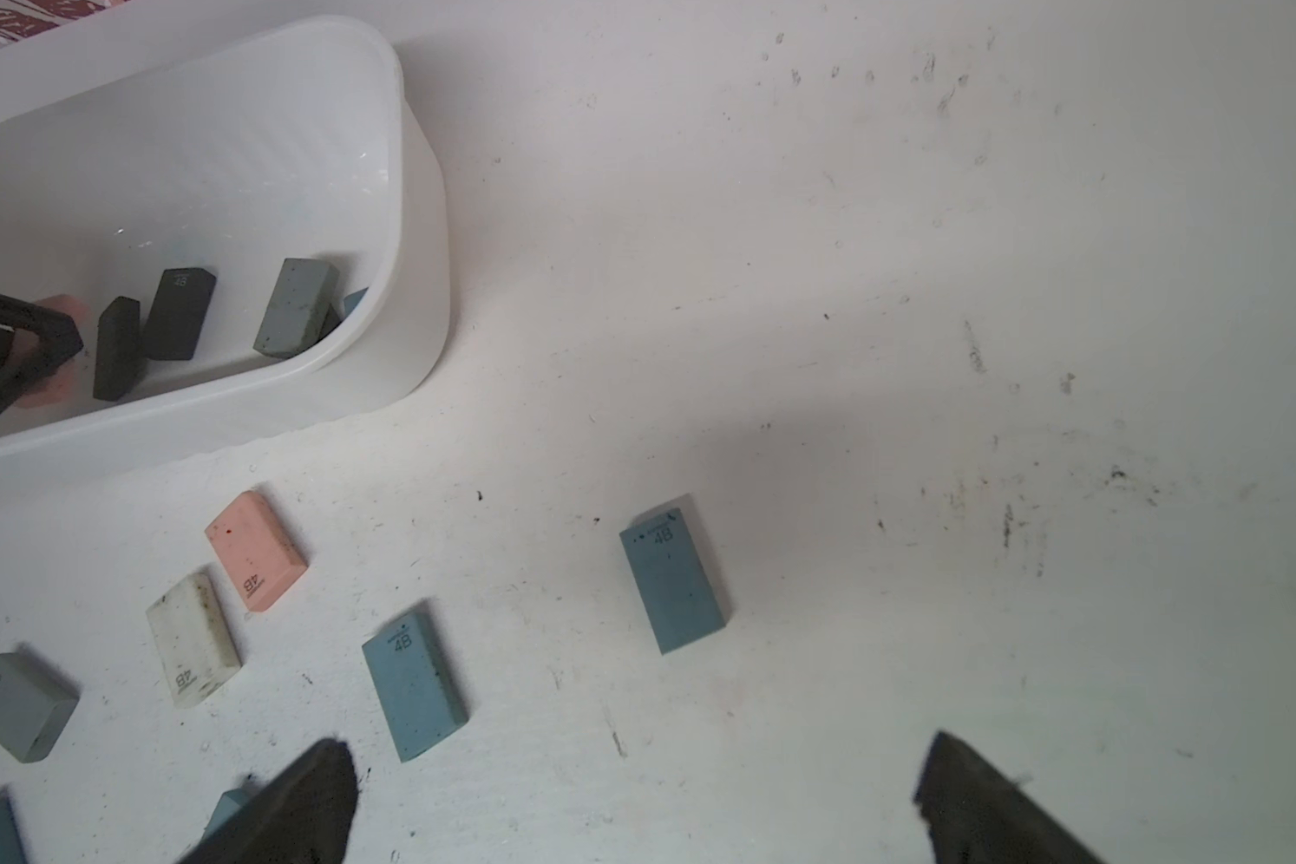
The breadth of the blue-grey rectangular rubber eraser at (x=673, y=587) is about 25 millimetres.
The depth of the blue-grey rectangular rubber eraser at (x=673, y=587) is 213 millimetres.
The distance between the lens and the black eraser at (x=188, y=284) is 296 millimetres.
